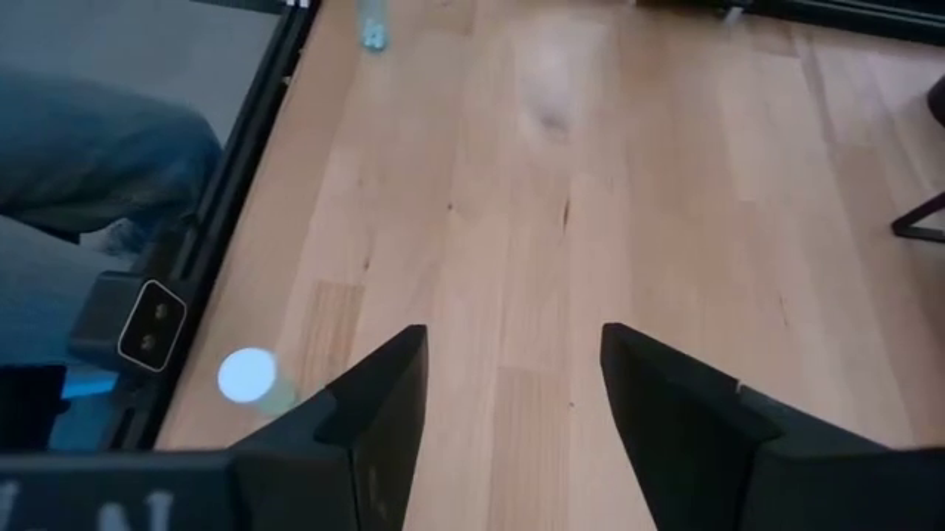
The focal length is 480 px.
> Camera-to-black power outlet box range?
24.2 centimetres.
